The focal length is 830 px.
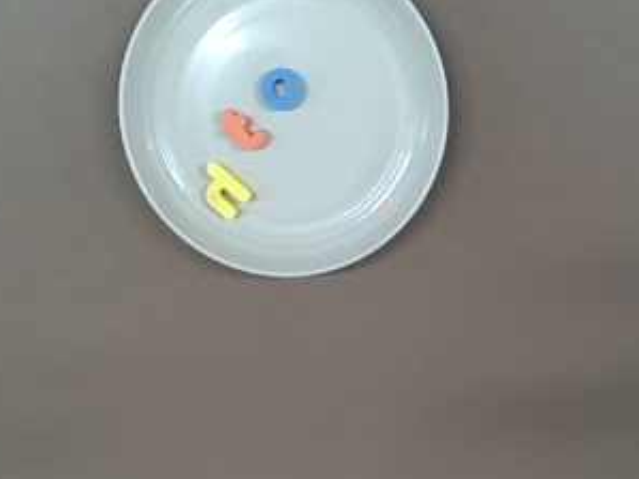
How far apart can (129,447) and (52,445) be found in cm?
5.6

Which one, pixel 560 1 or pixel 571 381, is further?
pixel 571 381

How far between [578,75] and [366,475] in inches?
11.89

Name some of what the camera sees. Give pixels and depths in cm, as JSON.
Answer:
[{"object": "beige plate", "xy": [345, 234], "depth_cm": 53.6}]

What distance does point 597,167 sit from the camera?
529 millimetres

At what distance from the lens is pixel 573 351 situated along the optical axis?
21.66 inches

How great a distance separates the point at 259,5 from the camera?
1.703 feet

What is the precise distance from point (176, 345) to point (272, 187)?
0.421ft

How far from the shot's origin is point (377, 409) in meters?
0.566

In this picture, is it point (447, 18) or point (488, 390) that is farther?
point (488, 390)

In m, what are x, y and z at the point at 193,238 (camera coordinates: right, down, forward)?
(-0.080, 0.000, 0.532)

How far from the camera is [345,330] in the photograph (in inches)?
21.94

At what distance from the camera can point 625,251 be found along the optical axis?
537mm

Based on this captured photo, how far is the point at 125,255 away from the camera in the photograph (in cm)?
55.8

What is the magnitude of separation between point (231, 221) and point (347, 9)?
148 mm

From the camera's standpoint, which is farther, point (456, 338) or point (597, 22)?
point (456, 338)

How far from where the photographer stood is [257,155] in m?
0.537

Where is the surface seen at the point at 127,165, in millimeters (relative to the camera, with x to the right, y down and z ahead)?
(-123, -46, 547)
